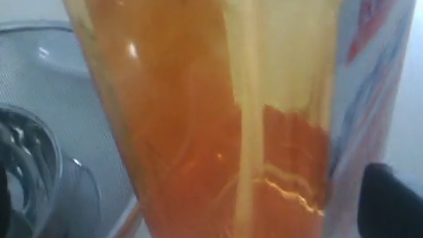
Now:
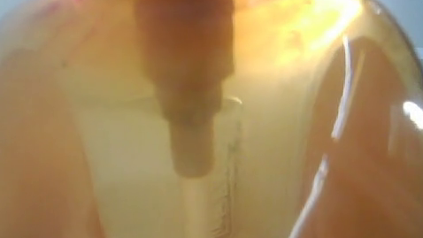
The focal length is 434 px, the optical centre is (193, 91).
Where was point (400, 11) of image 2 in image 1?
out of view
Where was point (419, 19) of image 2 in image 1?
out of view
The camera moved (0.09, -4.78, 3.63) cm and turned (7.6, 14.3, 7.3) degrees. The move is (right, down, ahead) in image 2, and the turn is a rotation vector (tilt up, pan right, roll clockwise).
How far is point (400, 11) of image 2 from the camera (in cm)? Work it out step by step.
In image 1: out of view, so can't triangulate
Depth ≈ 46.1 cm
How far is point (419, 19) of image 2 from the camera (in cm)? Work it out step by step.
In image 1: out of view, so can't triangulate
Depth ≈ 44.3 cm
